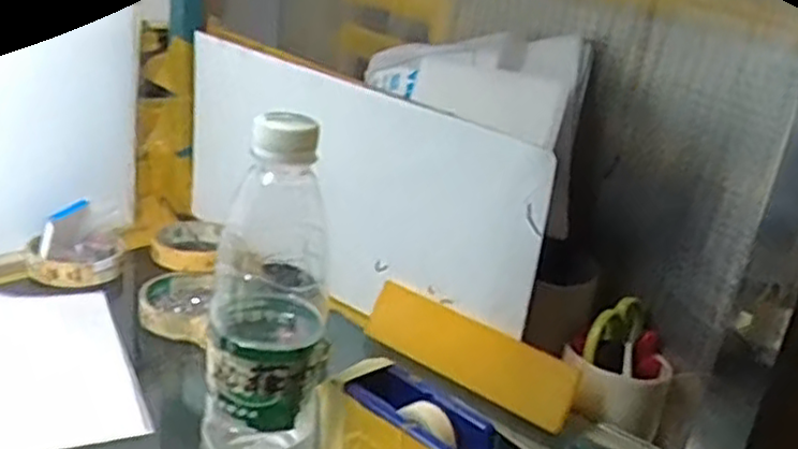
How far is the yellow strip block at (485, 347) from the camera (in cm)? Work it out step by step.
Edge pixels: (373, 305), (572, 405)
True size ≈ 17.7 cm
Size in pixels = √((572 − 373)² + (405 − 305)²) = 223 px
Focal length ≈ 770 px
Distance = focal length × true size ÷ size in pixels = 770 × 17.7 ÷ 223 = 61.1 cm
